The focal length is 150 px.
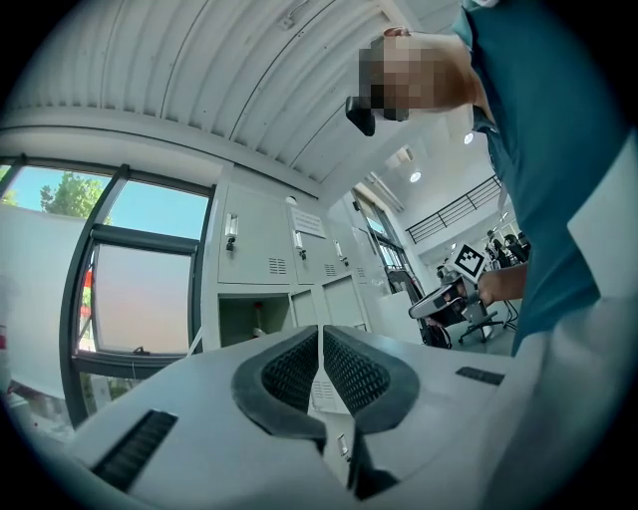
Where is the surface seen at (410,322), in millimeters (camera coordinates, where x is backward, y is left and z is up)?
(-1098, -770, -575)

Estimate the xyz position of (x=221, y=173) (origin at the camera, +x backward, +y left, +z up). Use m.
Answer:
(-1.139, 0.887, 0.739)

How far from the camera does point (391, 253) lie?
175.98 inches

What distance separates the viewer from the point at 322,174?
2009 millimetres

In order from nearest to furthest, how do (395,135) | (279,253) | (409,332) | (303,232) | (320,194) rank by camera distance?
(279,253)
(303,232)
(409,332)
(395,135)
(320,194)

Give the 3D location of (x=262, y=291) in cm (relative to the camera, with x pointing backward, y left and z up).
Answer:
(-48.5, 19.1, -12.5)

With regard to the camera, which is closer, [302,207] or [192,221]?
[302,207]

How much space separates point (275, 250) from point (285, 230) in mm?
133

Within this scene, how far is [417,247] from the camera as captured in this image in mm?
5844

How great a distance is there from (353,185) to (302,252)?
1.66 meters

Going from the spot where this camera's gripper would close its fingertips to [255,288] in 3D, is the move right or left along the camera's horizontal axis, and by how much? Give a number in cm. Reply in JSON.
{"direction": "left", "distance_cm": 21.9}

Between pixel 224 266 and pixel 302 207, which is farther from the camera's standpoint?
pixel 302 207

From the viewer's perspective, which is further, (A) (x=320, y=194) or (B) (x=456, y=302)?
(A) (x=320, y=194)

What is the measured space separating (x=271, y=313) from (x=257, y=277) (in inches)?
10.05

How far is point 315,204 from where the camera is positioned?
201.1 centimetres

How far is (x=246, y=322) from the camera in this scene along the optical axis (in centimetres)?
73.6

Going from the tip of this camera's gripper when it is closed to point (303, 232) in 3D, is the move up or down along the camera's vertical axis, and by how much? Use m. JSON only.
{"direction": "up", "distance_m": 0.167}

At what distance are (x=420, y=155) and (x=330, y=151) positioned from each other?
182.87 inches

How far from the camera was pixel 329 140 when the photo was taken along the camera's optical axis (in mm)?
1554

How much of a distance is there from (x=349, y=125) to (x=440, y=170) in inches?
222.82

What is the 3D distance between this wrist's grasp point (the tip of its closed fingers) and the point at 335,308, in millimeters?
362

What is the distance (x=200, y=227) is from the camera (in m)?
1.12

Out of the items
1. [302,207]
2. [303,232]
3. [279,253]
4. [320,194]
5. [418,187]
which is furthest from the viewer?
[418,187]

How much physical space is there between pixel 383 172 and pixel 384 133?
4.20 metres

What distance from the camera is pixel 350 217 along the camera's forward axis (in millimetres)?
2612

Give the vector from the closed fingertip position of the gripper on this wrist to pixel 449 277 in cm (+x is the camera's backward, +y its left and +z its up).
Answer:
(-14.9, -26.7, 0.5)

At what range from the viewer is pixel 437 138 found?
11.147 feet
